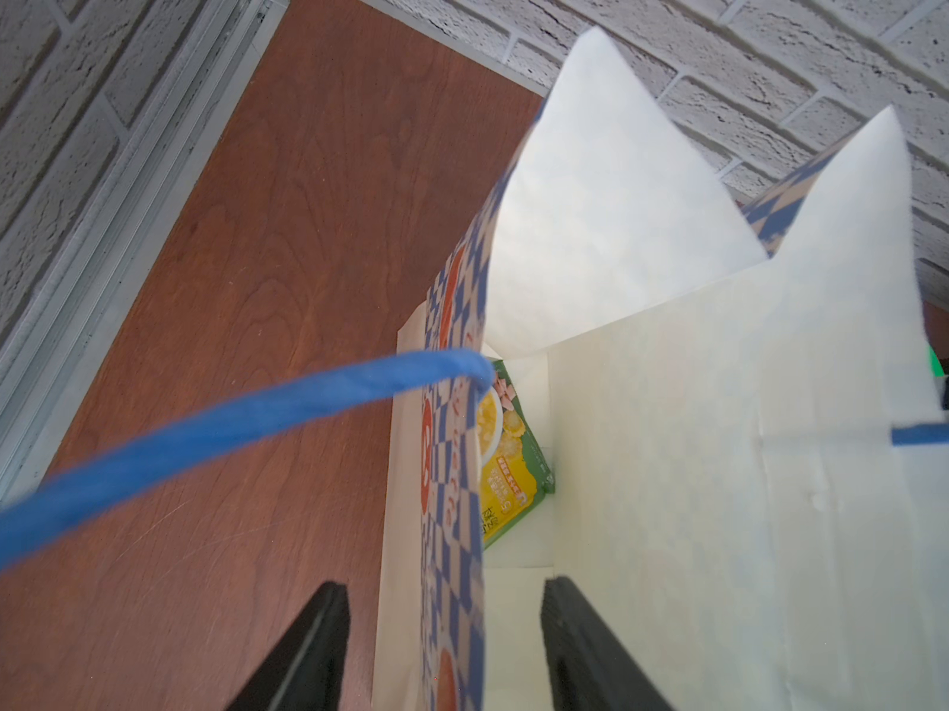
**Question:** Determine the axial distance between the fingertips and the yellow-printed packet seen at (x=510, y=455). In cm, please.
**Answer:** 20.6 centimetres.

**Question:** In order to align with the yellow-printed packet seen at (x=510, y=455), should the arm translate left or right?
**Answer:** Right.

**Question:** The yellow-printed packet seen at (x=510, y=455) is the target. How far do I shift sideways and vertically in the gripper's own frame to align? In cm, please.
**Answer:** 5.2 centimetres to the right, then 12.7 centimetres down.

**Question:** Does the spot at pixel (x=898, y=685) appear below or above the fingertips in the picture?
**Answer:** Below.

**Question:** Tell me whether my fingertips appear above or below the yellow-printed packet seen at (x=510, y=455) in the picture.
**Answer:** Below.

